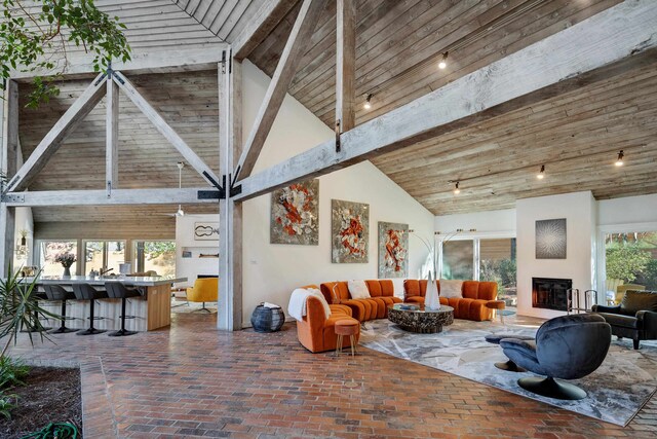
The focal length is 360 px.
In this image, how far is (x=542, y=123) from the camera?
6.04 meters

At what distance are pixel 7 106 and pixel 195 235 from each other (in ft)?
17.7

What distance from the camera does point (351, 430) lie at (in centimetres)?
292

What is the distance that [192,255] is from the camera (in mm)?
11289

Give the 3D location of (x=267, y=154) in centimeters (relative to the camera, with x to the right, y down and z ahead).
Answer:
(-124, -131, 734)

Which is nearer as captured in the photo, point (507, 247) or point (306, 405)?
point (306, 405)

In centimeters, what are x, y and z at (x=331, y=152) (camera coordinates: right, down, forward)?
(3, -71, 388)

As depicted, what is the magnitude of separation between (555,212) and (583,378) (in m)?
4.74

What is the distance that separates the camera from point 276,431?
2.89m

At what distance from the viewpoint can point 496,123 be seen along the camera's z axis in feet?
20.9

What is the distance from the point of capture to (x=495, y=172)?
7781 millimetres

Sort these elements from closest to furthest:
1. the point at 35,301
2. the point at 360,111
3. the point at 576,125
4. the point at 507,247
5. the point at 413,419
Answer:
the point at 413,419 → the point at 35,301 → the point at 576,125 → the point at 360,111 → the point at 507,247

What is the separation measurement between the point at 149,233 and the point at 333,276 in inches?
254

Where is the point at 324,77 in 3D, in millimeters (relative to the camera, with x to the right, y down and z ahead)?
(-69, -2719, 6957)

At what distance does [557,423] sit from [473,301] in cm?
484

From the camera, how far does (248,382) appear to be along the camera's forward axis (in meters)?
3.94

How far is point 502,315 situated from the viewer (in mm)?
8023

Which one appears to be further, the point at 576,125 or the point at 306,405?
the point at 576,125

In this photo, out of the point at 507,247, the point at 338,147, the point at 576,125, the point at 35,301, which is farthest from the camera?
the point at 507,247

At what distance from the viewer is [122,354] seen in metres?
5.02

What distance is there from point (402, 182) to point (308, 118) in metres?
3.12

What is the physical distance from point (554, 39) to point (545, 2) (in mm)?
3137
